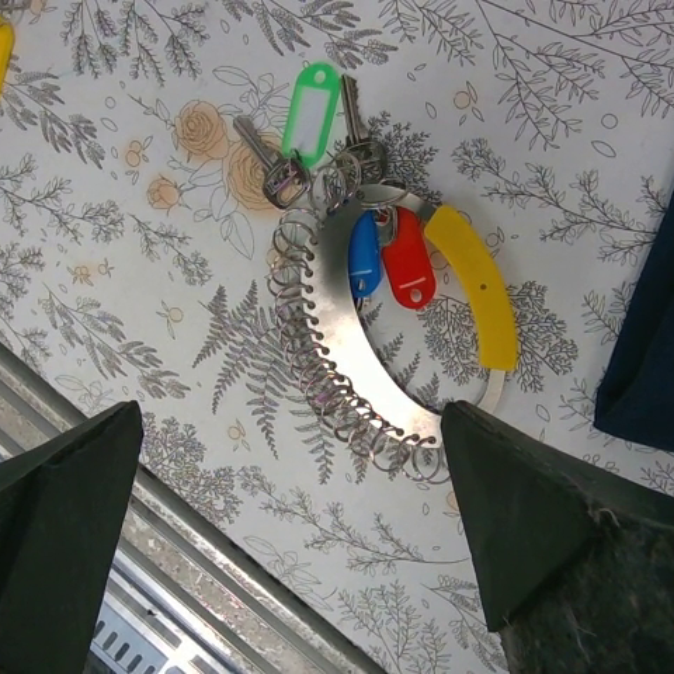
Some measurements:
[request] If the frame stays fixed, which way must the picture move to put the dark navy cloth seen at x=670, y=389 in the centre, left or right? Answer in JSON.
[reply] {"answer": "left"}
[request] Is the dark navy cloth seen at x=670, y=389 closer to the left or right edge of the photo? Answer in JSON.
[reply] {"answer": "right"}
